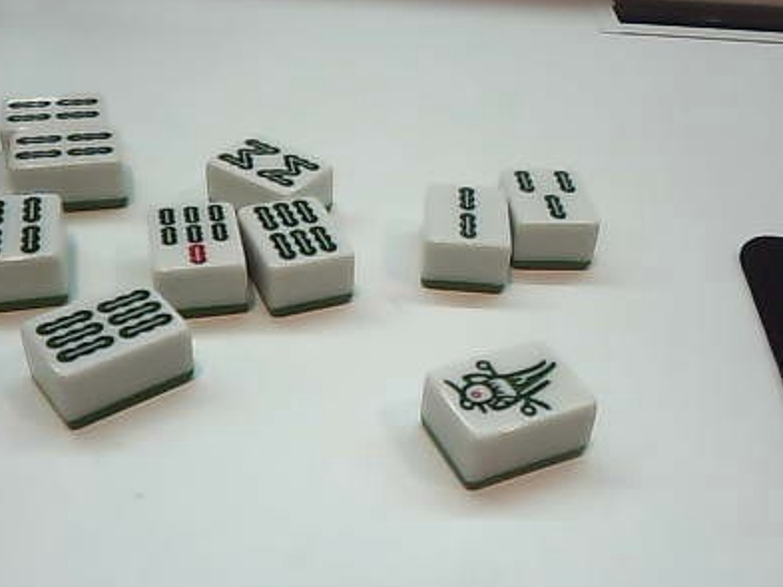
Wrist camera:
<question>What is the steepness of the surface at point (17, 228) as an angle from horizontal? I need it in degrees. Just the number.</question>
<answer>0</answer>
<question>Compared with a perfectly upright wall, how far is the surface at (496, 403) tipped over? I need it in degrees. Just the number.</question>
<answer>88</answer>
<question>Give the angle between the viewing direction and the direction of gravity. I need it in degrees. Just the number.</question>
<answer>54</answer>
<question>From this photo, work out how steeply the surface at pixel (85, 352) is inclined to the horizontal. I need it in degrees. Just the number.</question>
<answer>4</answer>
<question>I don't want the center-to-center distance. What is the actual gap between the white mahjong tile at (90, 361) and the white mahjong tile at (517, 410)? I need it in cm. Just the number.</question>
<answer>7.7</answer>
